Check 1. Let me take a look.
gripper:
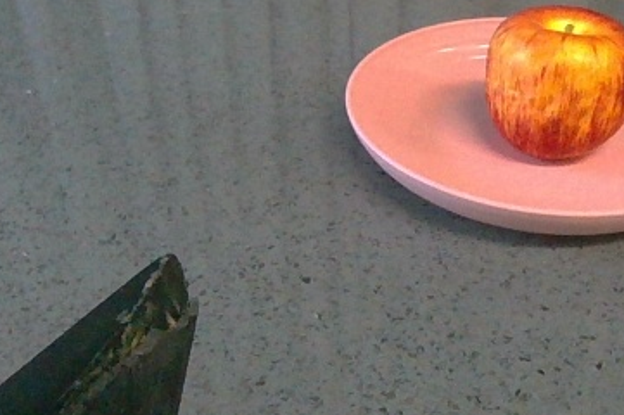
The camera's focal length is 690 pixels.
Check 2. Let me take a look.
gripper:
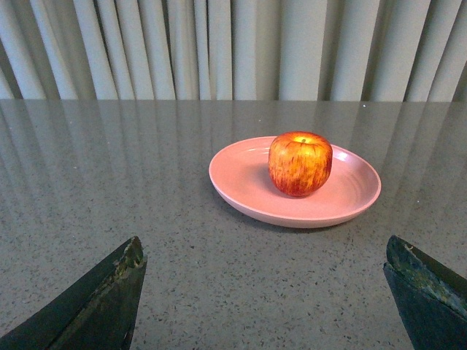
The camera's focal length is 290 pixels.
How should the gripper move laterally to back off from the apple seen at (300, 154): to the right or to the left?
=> left
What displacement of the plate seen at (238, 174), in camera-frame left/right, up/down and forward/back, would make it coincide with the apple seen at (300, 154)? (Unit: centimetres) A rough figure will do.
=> 6 centimetres to the right; 2 centimetres up; 8 centimetres back
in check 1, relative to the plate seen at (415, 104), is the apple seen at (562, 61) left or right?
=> right
